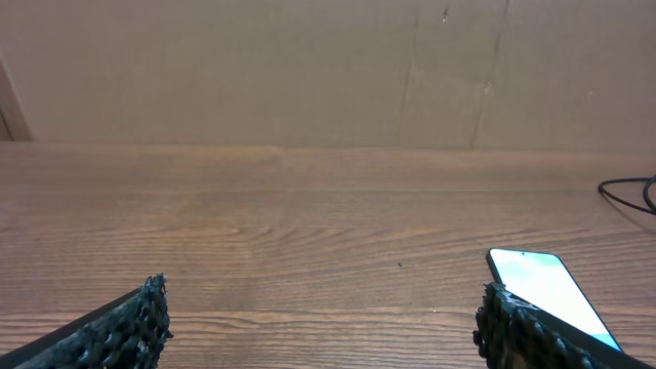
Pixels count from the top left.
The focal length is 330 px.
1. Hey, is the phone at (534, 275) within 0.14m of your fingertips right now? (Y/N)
N
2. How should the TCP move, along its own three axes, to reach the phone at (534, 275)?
right: 0.207m, then down: 0.155m, then forward: 0.188m
